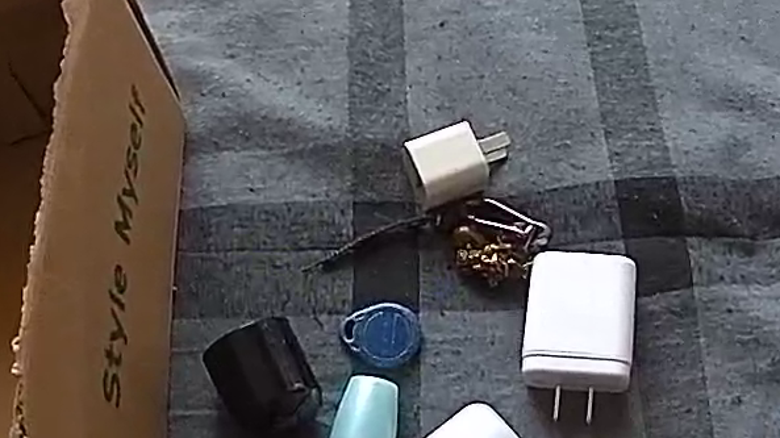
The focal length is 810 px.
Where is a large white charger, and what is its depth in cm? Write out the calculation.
Position in the image: (578, 322)
Edge pixels: (575, 389), (581, 251)
Size in the image = √((581 - 575)² + (389 - 251)²) = 138 px
Actual size ≈ 5.4 cm
Distance from the camera = focal length × actual size / size in the image = 810 × 5.4 / 138 = 31.7 cm
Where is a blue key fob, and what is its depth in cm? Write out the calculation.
Position in the image: (379, 336)
Edge pixels: (340, 338), (421, 338)
Size in the image = 421 - 340 = 81 px
Actual size ≈ 3.3 cm
Distance from the camera = focal length × actual size / size in the image = 810 × 3.3 / 81 = 33.0 cm
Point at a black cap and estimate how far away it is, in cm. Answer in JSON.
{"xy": [258, 376], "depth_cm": 29.3}
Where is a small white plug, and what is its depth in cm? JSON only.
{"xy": [446, 170], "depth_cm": 33.5}
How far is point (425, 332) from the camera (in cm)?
32.7
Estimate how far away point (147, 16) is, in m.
0.41
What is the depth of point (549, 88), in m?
0.36
